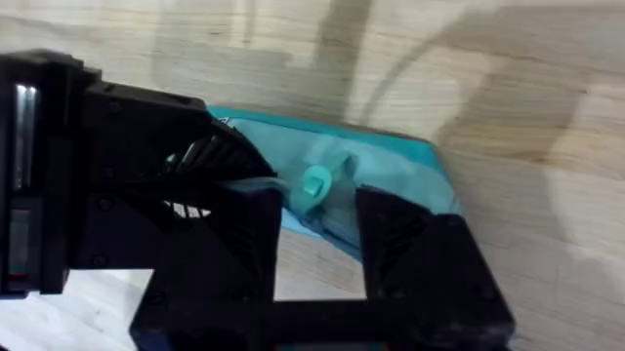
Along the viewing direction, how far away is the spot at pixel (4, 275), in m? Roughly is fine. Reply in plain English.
From the lens, the spot at pixel (4, 275) is about 0.14 m away.
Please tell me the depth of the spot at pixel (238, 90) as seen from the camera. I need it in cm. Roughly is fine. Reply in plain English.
The estimated depth of the spot at pixel (238, 90) from the camera is 30 cm.
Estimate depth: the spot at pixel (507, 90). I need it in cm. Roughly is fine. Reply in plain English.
The distance between the lens and the spot at pixel (507, 90) is 23 cm.
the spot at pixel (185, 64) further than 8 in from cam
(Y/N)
Y
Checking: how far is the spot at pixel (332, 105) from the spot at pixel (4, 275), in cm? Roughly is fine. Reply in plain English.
The segment joining the spot at pixel (332, 105) and the spot at pixel (4, 275) has a length of 21 cm.
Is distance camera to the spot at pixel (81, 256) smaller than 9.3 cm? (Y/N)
N
